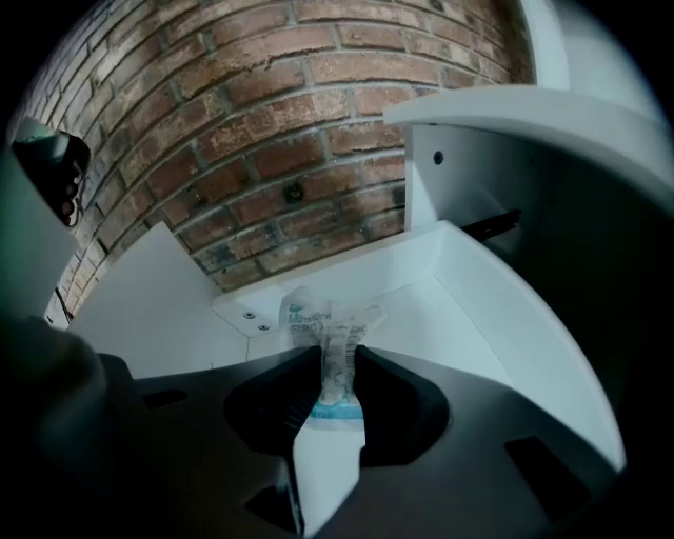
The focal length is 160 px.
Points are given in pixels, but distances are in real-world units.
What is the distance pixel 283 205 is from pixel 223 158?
12.5 cm

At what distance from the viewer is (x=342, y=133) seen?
20.5 cm

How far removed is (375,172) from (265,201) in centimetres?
19.9

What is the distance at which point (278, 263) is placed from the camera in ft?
1.086

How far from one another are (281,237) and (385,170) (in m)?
0.232

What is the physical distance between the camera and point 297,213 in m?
0.274

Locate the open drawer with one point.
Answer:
(495, 317)

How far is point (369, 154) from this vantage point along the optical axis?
0.234 m

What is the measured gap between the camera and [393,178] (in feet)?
0.886

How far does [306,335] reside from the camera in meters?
0.112

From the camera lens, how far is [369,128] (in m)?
0.206

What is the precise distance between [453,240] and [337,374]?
0.587 feet

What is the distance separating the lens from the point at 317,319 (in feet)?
0.379

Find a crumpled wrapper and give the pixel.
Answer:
(329, 317)

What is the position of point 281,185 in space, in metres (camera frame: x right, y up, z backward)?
(-0.092, 0.136, -0.236)

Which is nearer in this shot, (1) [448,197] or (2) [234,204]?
(1) [448,197]

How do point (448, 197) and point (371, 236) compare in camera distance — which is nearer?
point (448, 197)

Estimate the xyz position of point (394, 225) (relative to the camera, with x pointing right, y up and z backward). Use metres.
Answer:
(0.126, 0.096, -0.339)

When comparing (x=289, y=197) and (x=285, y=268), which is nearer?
(x=289, y=197)
